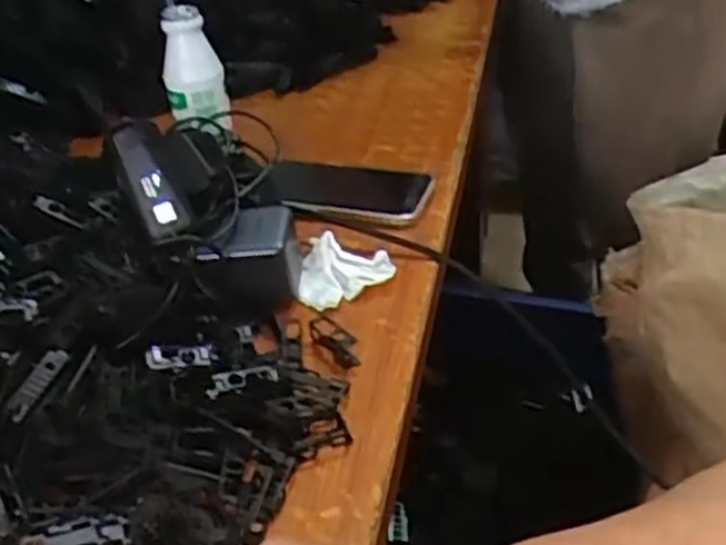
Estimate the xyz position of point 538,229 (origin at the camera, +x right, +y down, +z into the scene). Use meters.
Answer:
(0.305, -0.074, 1.453)

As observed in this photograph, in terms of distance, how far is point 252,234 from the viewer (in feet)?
1.849

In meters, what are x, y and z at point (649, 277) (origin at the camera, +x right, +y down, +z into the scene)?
(0.270, 0.005, 0.791)

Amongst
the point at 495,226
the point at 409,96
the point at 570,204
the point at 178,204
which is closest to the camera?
the point at 178,204

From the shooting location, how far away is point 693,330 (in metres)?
0.706

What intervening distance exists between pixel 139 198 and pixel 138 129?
0.139 ft

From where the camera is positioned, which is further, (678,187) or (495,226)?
(495,226)

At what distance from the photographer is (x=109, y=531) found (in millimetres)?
409

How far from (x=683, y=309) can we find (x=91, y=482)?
503mm

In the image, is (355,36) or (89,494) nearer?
(89,494)

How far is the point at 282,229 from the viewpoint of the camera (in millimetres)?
567

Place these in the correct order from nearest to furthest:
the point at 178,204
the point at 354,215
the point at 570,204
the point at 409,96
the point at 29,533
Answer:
the point at 29,533 < the point at 178,204 < the point at 354,215 < the point at 409,96 < the point at 570,204

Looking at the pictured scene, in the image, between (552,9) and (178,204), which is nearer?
(178,204)

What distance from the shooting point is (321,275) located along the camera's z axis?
592 millimetres

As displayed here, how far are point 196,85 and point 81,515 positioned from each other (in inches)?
15.36

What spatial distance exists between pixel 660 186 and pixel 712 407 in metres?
0.248

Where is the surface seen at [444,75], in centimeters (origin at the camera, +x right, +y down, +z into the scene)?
(8.5, -20.7, 87.3)

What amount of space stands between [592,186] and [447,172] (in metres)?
0.708

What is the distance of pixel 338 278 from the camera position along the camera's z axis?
591 mm

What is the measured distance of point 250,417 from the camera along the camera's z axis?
46.6 cm

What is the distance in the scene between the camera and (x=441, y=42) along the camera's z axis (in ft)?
3.158

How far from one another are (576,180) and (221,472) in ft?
3.346

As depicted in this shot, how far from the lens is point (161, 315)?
514 mm
